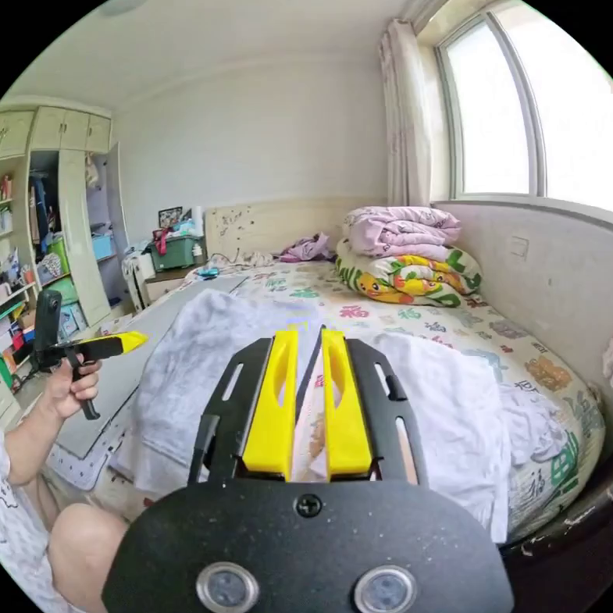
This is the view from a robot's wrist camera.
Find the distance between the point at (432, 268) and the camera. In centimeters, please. around 123.4 cm
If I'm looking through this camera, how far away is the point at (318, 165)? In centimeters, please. around 246.9 cm
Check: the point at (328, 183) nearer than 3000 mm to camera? yes
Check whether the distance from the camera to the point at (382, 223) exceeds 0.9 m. yes
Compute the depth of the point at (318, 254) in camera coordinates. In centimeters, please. around 248.2 cm
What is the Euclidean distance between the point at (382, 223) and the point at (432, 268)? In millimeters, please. around 406 mm
